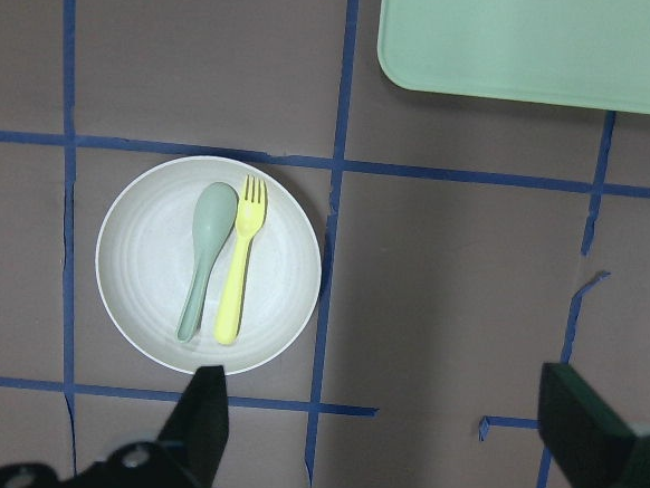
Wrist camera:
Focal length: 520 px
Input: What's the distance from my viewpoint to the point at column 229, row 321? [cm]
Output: approximately 48.5 centimeters
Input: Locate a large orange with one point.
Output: I'd need a view that shows the large orange, and this one doesn't.
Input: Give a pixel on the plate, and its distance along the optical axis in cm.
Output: column 144, row 265, 49.3 centimeters
